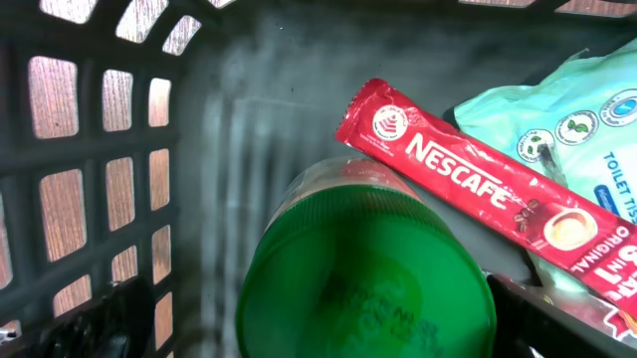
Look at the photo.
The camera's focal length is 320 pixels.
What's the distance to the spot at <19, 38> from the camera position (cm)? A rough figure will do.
7 cm
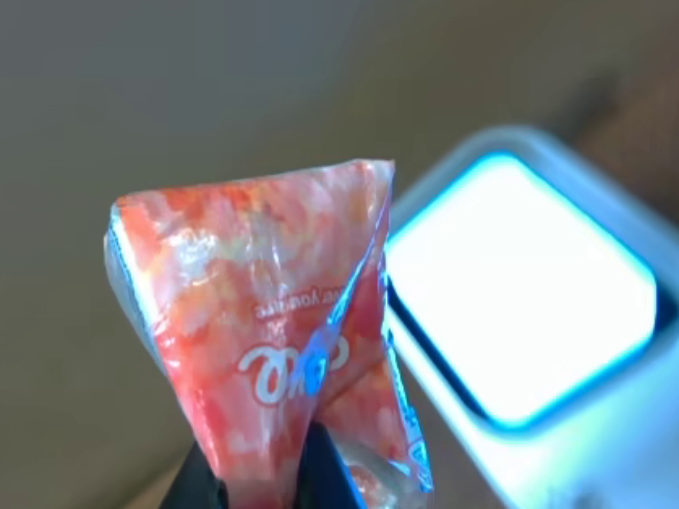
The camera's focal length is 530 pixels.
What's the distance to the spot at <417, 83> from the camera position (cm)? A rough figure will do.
27 cm
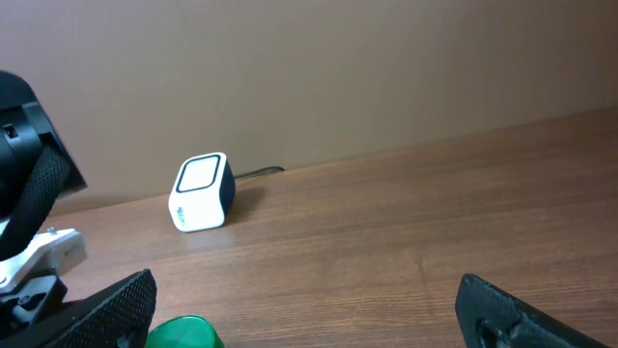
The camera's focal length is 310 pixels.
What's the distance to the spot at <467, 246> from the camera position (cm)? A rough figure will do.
35 cm
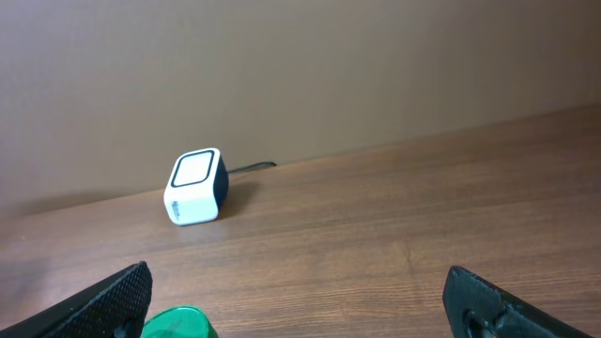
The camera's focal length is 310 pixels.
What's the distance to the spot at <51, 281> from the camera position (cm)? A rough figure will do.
47 cm
